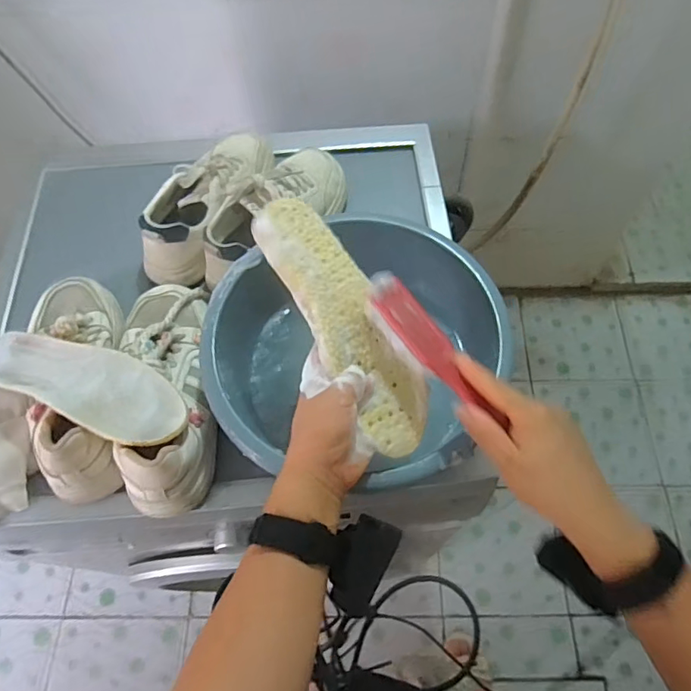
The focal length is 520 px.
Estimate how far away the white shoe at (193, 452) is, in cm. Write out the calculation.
Edges: (164, 285), (164, 518)
Actual size across the view ≈ 24.1 cm
Apparent size = 518 - 285 = 233 px
Depth = focal length × actual size / apparent size = 520 × 24.1 / 233 = 53.8 cm
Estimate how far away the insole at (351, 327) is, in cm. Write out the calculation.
Edges: (270, 201), (417, 448)
Actual size across the view ≈ 24.3 cm
Apparent size = √((417 - 270)² + (448 - 201)²) = 287 px
Depth = focal length × actual size / apparent size = 520 × 24.3 / 287 = 44.0 cm
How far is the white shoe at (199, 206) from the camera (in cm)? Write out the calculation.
Edges: (246, 133), (153, 284)
Actual size across the view ≈ 22.3 cm
Apparent size = √((246 - 153)² + (284 - 133)²) = 177 px
Depth = focal length × actual size / apparent size = 520 × 22.3 / 177 = 65.5 cm
